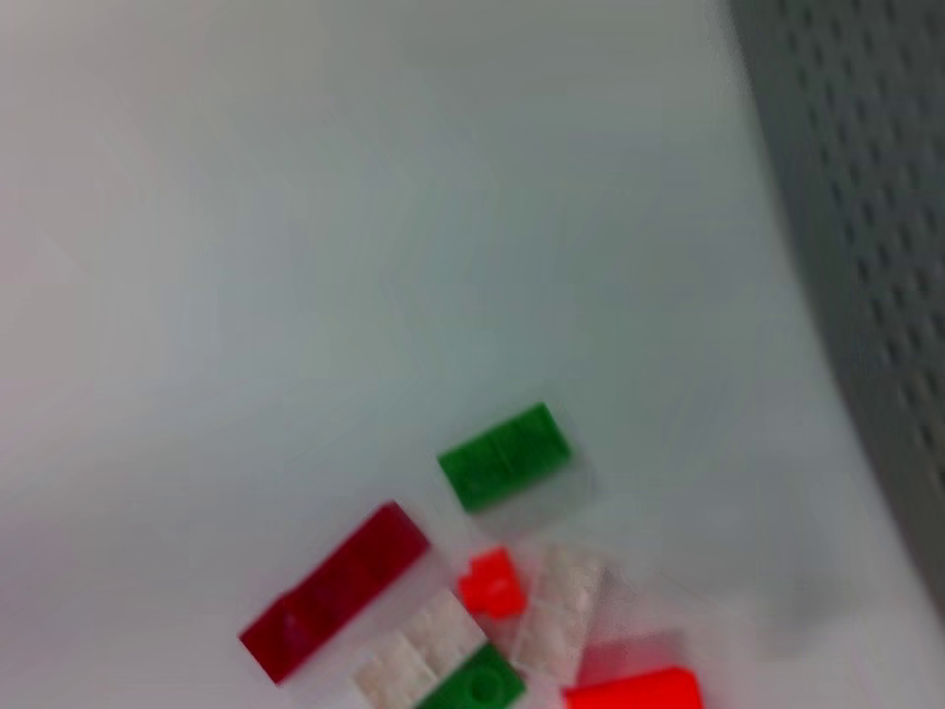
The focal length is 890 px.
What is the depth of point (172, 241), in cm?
25.1
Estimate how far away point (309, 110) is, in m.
0.262
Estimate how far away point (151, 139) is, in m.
0.258
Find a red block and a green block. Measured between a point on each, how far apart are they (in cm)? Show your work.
Red block: at (389, 542), depth ≈ 22.8 cm
Green block: at (520, 451), depth ≈ 23.7 cm
Offset across the image ≈ 4.1 cm
Depth offset = 23.7 − 22.8 = 0.9 cm
Straight-line distance = √(offset across the image² + depth offset²) = √(4.1² + 0.9²) = 4.2 cm
